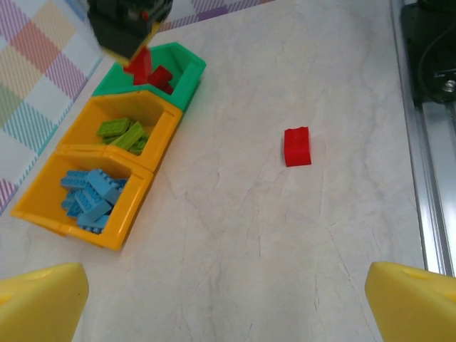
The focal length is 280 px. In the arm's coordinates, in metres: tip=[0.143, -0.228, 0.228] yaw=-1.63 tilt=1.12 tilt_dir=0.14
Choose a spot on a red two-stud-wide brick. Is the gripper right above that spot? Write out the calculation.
Red two-stud-wide brick: at (296, 140)
Spot straight below the gripper: (313, 338)
Error right in the picture ≈ 0.022 m, ignoring height (the point only appears left of the landing spot because of the viewpoint)
Error up in the picture ≈ 0.217 m
Picture right, in the arm's axes = (cos(yaw), sin(yaw)) = (cos(-1.63), sin(-1.63)) = (-0.059, -0.998)
Picture up, in the arm's axes = (-sin(yaw), cos(yaw)) = (0.998, -0.059)
Move = error right × picture right + error up × picture up = 0.022 × (-0.059, -0.998) + 0.217 × (0.998, -0.059) = (0.215, -0.035) m
Target = tip + move = (0.143, -0.228) + (0.215, -0.035) = (0.358, -0.263) m
Distance to move = √(0.215² + (-0.035)²) = 0.218 m
Lined up (within 0.02 m)? 0.218 ≥ 0.02, so no
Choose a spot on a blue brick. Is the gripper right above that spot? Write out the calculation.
Blue brick: at (94, 206)
Spot straight below the gripper: (313, 338)
Error right in the picture ≈ -0.259 m
Error up in the picture ≈ 0.164 m
Picture right, in the arm's axes = (cos(yaw), sin(yaw)) = (cos(-1.63), sin(-1.63)) = (-0.059, -0.998)
Picture up, in the arm's axes = (-sin(yaw), cos(yaw)) = (0.998, -0.059)
Move = error right × picture right + error up × picture up = -0.259 × (-0.059, -0.998) + 0.164 × (0.998, -0.059) = (0.179, 0.249) m
Target = tip + move = (0.143, -0.228) + (0.179, 0.249) = (0.322, 0.021) m
Distance to move = √(0.179² + 0.249²) = 0.307 m
Lined up (within 0.02 m)? 0.307 ≥ 0.02, so no
